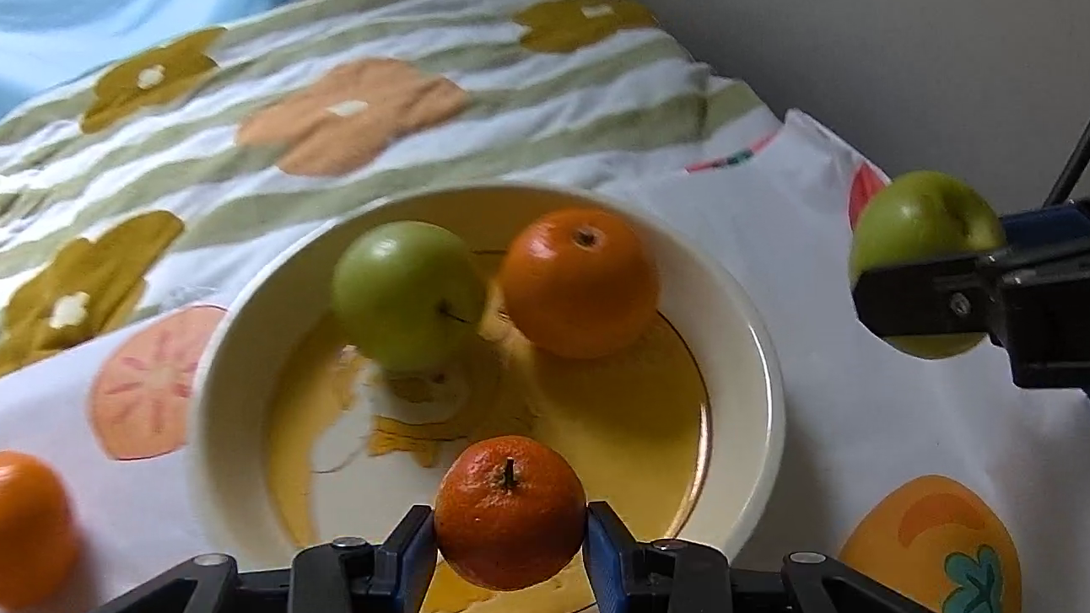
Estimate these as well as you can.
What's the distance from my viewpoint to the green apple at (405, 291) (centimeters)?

~20.4 cm

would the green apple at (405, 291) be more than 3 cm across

yep

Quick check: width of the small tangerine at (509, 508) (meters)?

~0.033 m

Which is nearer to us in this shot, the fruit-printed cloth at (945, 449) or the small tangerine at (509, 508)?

the small tangerine

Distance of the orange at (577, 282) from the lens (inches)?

~8.2 in

